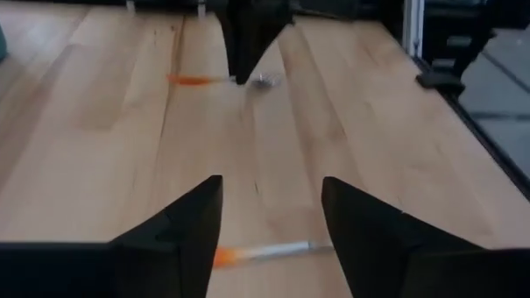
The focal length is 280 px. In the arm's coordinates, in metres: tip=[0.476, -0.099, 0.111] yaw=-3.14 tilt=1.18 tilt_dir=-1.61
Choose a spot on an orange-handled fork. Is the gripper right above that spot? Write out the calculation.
Orange-handled fork: at (262, 251)
Where the gripper would land: (252, 295)
Offset right in the image ≈ 0.007 m
Offset up in the image ≈ 0.027 m
Image right, in the arm's axes = (cos(yaw), sin(yaw)) = (cos(-3.14), sin(-3.14)) = (-1.000, -0.002)
Image up, in the arm's axes = (-sin(yaw), cos(yaw)) = (0.002, -1.000)
Move = offset right × image right + offset up × image up = 0.007 × (-1.000, -0.002) + 0.027 × (0.002, -1.000) = (-0.007, -0.027) m
New position = tip + move = (0.476, -0.099) + (-0.007, -0.027) = (0.469, -0.126) m
Length of the move = √((-0.007)² + (-0.027)²) = 0.028 m
Lined up (within 0.02 m)? 0.028 ≥ 0.02, so no
